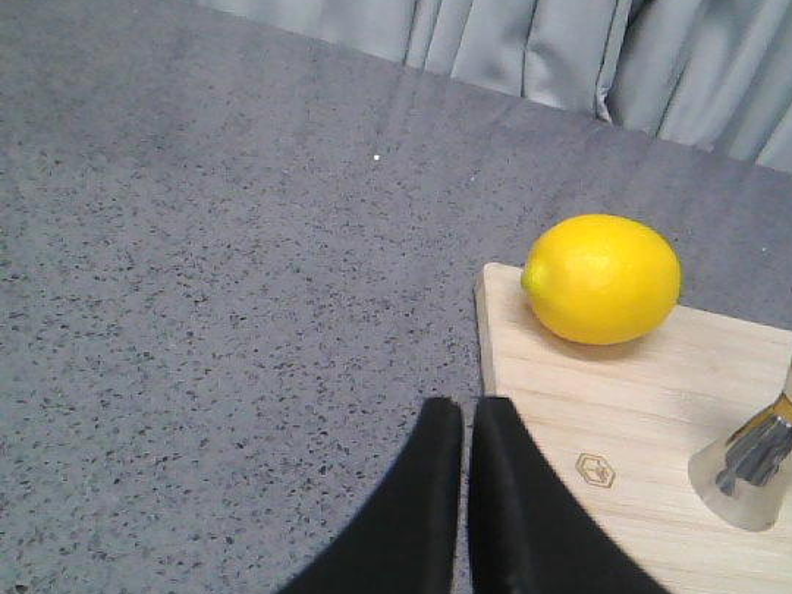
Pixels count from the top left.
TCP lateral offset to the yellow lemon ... Right 0.064 m
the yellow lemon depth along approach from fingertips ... 0.210 m
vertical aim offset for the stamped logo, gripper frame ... Down 0.124 m
